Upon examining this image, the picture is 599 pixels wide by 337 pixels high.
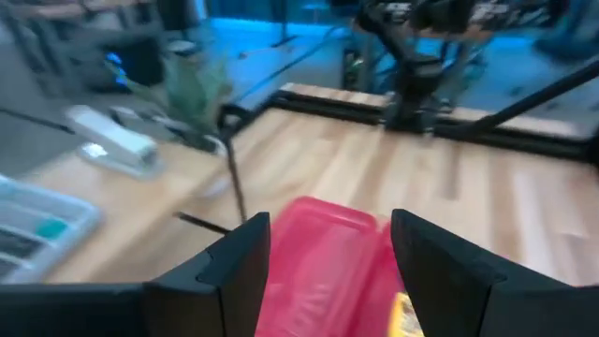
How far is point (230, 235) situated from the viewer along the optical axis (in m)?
0.084

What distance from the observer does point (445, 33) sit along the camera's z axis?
468 millimetres

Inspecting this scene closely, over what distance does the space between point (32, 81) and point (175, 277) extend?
4.303 m

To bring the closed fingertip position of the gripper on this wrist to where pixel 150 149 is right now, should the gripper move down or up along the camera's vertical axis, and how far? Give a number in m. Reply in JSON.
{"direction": "up", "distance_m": 0.045}

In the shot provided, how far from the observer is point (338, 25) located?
4.124m

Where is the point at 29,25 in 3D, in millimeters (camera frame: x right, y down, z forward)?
(-2683, -1435, 2954)

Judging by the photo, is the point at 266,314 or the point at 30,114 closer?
the point at 266,314

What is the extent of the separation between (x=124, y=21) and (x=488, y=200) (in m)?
4.002

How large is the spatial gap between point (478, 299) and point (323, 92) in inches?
35.08

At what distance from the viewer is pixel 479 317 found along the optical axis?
6.2 cm

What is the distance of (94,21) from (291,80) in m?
2.162

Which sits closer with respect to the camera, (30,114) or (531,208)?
(531,208)

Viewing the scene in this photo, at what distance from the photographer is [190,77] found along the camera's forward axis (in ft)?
1.472

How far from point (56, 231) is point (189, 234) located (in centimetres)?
22.7

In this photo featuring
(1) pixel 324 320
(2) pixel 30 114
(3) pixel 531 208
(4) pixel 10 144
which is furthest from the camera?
(2) pixel 30 114

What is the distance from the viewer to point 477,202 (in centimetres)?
52.0

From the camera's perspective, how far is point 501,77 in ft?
10.327

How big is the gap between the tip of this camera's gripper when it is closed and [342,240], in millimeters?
364

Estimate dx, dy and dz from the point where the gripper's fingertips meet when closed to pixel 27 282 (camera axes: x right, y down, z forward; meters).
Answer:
(-0.230, 0.069, 0.130)

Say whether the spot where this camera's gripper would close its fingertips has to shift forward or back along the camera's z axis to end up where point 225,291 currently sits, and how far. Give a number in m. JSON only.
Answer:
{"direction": "back", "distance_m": 0.048}

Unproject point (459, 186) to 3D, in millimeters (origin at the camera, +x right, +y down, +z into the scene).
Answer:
(289, 28, 556)

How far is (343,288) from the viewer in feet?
1.291

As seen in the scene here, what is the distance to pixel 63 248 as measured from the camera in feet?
0.836

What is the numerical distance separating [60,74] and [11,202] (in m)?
3.909

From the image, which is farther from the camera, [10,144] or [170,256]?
[10,144]

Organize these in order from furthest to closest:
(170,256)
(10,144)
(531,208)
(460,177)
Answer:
(10,144) > (460,177) > (531,208) > (170,256)

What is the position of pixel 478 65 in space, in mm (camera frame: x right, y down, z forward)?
(1975, -1185, 3367)
